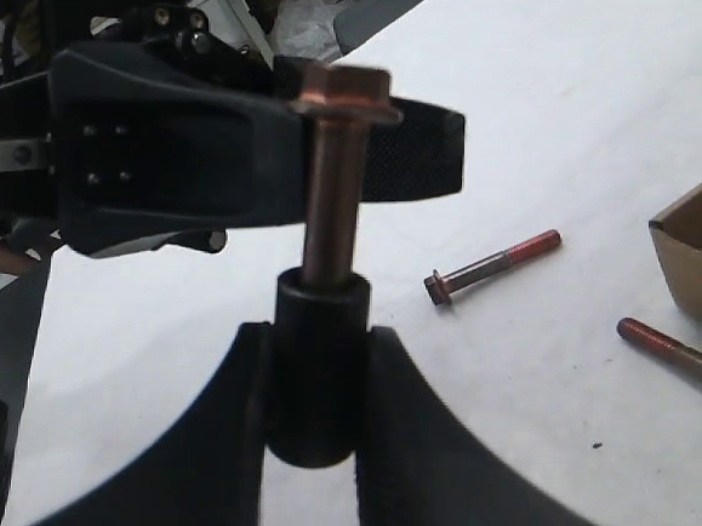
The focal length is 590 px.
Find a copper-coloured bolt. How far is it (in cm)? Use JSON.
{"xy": [633, 330], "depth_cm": 24.1}
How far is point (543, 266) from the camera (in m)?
0.298
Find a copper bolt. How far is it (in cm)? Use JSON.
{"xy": [439, 285], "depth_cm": 31.3}
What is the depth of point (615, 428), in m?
0.222
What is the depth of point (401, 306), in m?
0.330
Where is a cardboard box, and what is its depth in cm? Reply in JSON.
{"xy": [675, 227], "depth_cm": 23.3}
